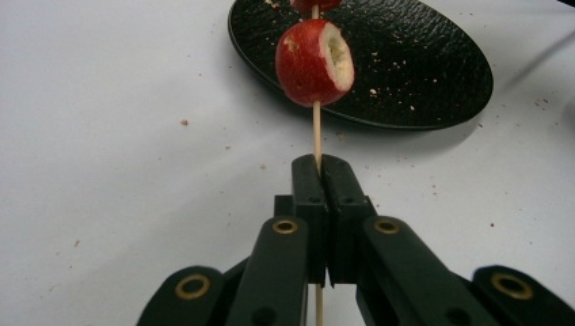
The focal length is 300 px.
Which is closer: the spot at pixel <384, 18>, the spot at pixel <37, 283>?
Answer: The spot at pixel <37, 283>
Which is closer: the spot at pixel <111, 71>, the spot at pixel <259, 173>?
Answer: The spot at pixel <259, 173>
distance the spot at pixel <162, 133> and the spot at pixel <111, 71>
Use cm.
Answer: ~6.8 centimetres
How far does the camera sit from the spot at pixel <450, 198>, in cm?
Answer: ~17.4 centimetres
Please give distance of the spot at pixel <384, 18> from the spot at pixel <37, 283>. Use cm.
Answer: ~31.3 centimetres
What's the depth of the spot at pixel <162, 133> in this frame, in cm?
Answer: ~17.1 centimetres
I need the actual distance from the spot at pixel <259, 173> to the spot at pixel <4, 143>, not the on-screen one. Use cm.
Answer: ~13.3 centimetres
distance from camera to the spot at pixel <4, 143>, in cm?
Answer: ~15.2 centimetres
